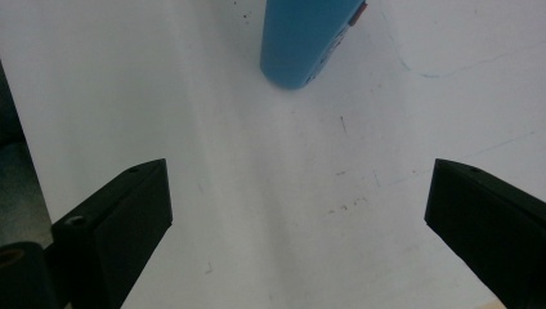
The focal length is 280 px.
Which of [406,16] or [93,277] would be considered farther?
[406,16]

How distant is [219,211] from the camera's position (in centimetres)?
21.9

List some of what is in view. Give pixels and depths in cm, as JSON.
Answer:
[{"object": "bottle", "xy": [307, 39], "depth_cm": 13.6}]

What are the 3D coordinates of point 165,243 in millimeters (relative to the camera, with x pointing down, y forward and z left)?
(70, 216, 83)

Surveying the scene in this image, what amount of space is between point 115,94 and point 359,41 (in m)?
0.201

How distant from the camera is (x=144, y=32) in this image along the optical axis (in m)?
0.219

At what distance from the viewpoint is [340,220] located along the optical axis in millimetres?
226

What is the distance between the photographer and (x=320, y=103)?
0.748ft

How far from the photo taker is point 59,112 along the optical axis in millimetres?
213

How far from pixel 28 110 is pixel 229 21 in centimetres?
16.9

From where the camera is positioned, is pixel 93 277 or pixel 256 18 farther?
pixel 256 18

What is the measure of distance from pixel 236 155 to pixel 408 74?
0.159 m

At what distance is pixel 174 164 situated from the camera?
21.8 centimetres

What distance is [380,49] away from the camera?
9.19 inches

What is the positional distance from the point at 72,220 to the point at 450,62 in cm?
28.0

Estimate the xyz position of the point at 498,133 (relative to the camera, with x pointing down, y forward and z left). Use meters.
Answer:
(-0.018, 0.239, -0.195)

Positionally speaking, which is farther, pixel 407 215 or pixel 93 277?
pixel 407 215

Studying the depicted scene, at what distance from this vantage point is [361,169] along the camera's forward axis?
0.751 ft
